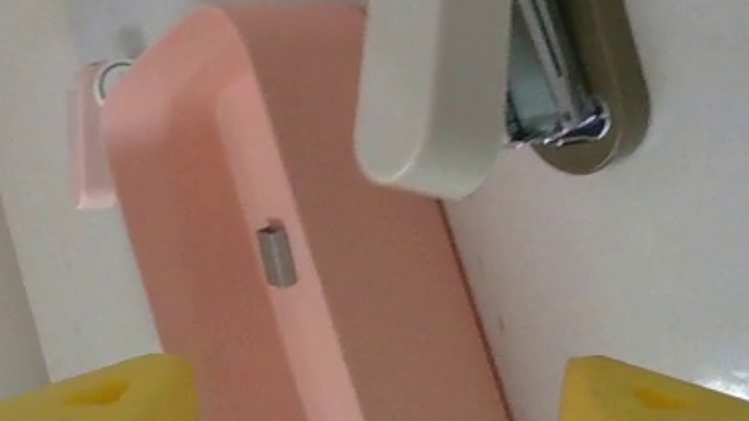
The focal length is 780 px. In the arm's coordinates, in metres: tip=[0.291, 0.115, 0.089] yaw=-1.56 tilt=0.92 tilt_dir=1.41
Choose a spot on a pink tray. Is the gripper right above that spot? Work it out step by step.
Pink tray: at (227, 126)
Where the gripper would land: (726, 215)
Gap right in the picture ≈ -0.188 m
Gap up in the picture ≈ -0.039 m (measured parallel to the ground, though from here the point appears above the landing spot)
Picture right, in the arm's axes = (cos(yaw), sin(yaw)) = (cos(-1.56), sin(-1.56)) = (0.011, -1.000)
Picture up, in the arm's axes = (-sin(yaw), cos(yaw)) = (1.000, 0.011)
Move = gap right × picture right + gap up × picture up = -0.188 × (0.011, -1.000) + (-0.039) × (1.000, 0.011) = (-0.041, 0.188) m
New position = tip + move = (0.291, 0.115) + (-0.041, 0.188) = (0.250, 0.303) m
Distance to move = √((-0.041)² + 0.188²) = 0.192 m
Lined up (within 0.02 m)? 0.192 ≥ 0.02, so no
